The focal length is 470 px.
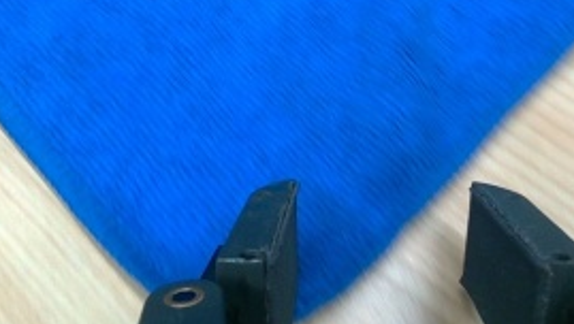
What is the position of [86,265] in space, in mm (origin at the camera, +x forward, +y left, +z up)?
(118, 48, -25)

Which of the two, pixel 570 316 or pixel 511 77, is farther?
pixel 511 77

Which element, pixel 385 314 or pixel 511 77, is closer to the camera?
pixel 385 314

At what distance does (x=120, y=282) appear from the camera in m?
0.116

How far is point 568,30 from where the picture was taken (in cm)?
14.0

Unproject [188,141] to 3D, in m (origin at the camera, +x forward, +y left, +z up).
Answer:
(0.131, 0.026, 0.005)

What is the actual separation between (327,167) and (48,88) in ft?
0.272

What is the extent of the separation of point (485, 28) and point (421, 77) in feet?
0.097

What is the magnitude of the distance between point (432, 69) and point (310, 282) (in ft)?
0.239

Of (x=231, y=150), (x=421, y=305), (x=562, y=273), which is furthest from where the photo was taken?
(x=231, y=150)

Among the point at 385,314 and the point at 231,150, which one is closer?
the point at 385,314

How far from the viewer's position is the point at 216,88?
0.453 ft

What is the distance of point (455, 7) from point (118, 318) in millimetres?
132

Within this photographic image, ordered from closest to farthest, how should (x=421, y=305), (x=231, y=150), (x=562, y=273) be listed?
(x=562, y=273) < (x=421, y=305) < (x=231, y=150)

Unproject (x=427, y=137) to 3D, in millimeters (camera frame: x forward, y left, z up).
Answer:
(126, -39, 7)

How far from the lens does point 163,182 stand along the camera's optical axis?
0.412ft

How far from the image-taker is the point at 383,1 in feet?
0.492

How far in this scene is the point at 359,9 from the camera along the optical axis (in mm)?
149

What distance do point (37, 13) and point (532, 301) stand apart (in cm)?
15.9

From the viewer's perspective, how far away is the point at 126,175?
0.418 feet

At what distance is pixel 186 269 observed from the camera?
0.361ft

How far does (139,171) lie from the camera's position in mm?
127

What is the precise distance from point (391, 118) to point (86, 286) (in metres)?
0.089
